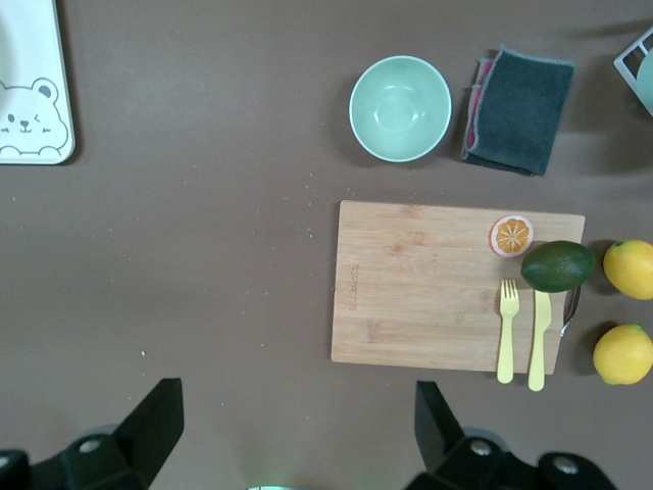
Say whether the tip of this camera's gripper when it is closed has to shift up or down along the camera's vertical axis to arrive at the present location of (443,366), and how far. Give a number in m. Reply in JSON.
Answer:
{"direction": "down", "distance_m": 0.118}

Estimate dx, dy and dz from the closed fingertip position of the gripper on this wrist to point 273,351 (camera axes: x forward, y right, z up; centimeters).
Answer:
(43.6, -7.3, -10.0)

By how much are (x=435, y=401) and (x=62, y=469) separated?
106 mm

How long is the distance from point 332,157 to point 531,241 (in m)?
0.29

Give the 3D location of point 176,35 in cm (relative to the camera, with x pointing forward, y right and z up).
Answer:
(50.5, -19.7, 27.3)

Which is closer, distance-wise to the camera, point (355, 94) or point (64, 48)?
point (355, 94)

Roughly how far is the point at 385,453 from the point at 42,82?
737 millimetres

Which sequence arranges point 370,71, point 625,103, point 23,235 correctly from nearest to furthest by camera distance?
point 370,71
point 625,103
point 23,235

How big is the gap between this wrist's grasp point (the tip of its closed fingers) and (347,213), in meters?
0.39

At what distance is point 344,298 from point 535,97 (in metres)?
0.36

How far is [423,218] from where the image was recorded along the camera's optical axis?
53.1 cm

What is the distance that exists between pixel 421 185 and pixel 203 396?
46.5cm

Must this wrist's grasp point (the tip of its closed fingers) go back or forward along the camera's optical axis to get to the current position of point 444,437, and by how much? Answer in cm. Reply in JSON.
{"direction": "back", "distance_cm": 5.0}

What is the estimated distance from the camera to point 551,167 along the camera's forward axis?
0.52 metres

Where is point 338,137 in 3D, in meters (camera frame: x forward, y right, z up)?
(0.526, 0.012, 0.146)

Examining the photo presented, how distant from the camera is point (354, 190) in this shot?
1.773ft

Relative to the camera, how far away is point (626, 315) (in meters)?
0.57

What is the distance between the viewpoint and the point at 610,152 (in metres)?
0.52

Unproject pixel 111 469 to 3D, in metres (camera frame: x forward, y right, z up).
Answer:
(0.096, -0.053, -0.055)

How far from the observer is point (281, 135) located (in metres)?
0.53

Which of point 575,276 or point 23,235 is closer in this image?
point 575,276

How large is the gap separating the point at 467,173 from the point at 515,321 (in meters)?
0.22

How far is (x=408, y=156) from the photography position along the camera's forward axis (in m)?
0.48

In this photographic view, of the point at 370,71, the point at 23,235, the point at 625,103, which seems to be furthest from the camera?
the point at 23,235

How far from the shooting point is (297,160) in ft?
1.75

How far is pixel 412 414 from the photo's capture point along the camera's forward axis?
2.018ft

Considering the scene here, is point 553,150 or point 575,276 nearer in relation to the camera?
point 575,276
